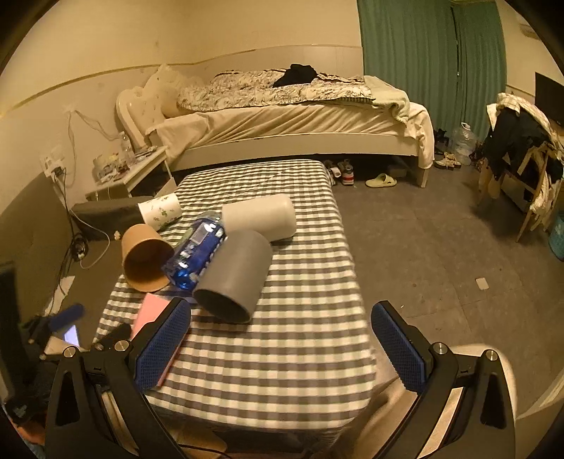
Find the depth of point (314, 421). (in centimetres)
Maybe 15 cm.
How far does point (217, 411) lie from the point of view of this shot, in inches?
Somewhere near 6 in.
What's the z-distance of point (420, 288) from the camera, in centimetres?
78 cm or so.
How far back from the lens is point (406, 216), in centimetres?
Its depth is about 114 cm.
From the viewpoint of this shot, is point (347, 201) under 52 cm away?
No
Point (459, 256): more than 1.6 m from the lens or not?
No
